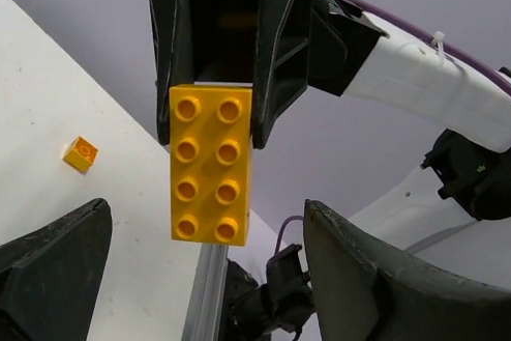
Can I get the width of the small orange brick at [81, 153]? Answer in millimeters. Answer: 37 mm
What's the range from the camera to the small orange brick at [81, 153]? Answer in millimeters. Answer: 511 mm
